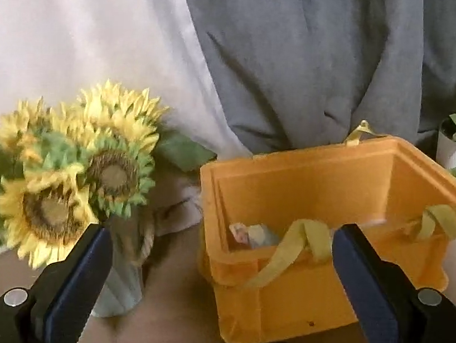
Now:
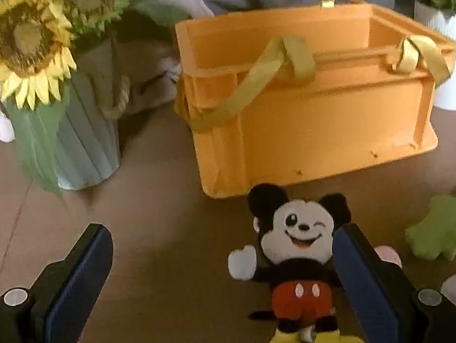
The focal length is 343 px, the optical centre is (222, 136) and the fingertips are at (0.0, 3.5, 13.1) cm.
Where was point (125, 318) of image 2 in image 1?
out of view
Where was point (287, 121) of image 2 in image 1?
[303, 283]
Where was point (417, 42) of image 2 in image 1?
[435, 212]
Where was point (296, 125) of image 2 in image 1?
[311, 286]
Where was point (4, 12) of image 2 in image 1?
[30, 192]
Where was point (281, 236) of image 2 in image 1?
out of view
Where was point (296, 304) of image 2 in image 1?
out of view
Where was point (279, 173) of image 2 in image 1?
[292, 324]
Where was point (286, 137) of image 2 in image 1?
[302, 298]
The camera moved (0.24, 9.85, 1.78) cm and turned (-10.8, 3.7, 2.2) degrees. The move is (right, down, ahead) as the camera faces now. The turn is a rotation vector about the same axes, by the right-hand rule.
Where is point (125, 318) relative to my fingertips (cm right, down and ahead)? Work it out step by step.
Same point in image 1: out of view, so can't triangulate
Estimated depth ~ 24.3 cm
Right of the camera ~ -7.9 cm
Down from the camera ~ 14.7 cm
From the fingertips = (right, down, depth) - fingertips = (-7.9, 14.7, 24.3) - (0.0, 3.5, 13.1) = (-7.9, 11.2, 11.2) cm
Between the fingers? no
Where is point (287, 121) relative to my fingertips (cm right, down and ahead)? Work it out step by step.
Same point in image 1: (303, 283)
Lens distortion: too large to triangulate
Estimated depth ~ 31.6 cm
Right of the camera = (x - centre x) * depth / focal length = (287 - 222) * 31.6 / 343 = 6.0 cm
Down from the camera = (y - centre y) * depth / focal length = (121 - 136) * 31.6 / 343 = -1.4 cm
From the fingertips = (right, down, depth) - fingertips = (6.0, -1.4, 31.6) - (0.0, 3.5, 13.1) = (6.0, -4.9, 18.5) cm
Between the fingers? no
